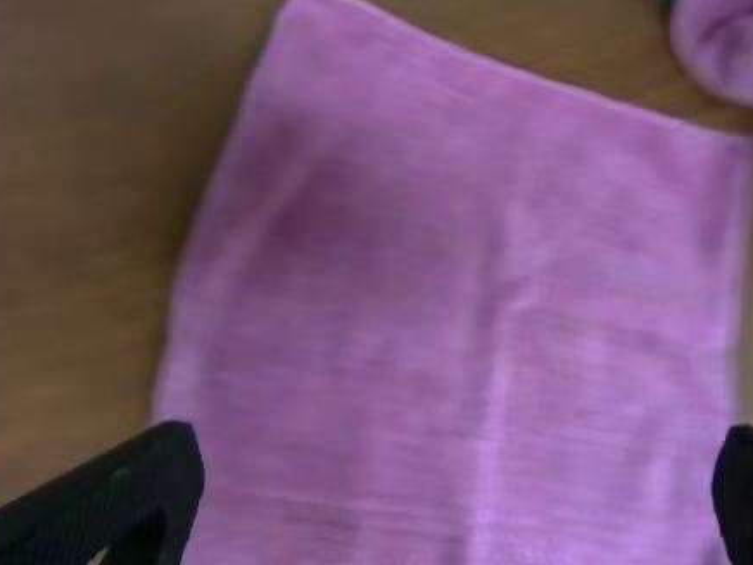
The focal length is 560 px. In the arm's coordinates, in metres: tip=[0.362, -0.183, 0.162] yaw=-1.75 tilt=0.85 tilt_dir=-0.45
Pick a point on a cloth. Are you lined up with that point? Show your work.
Cloth: at (446, 377)
Going straight down, the gripper lands at: (334, 456)
Offset right in the image ≈ 0.051 m
Offset up in the image ≈ 0.038 m
Image right, in the arm's axes = (cos(yaw), sin(yaw)) = (cos(-1.75), sin(-1.75)) = (-0.178, -0.984)
Image up, in the arm's axes = (-sin(yaw), cos(yaw)) = (0.984, -0.178)
Move = offset right × image right + offset up × image up = 0.051 × (-0.178, -0.984) + 0.038 × (0.984, -0.178) = (0.028, -0.057) m
New position = tip + move = (0.362, -0.183) + (0.028, -0.057) = (0.390, -0.240) m
Distance to move = √(0.028² + (-0.057)²) = 0.064 m
Lined up (within 0.02 m)? 0.064 ≥ 0.02, so no
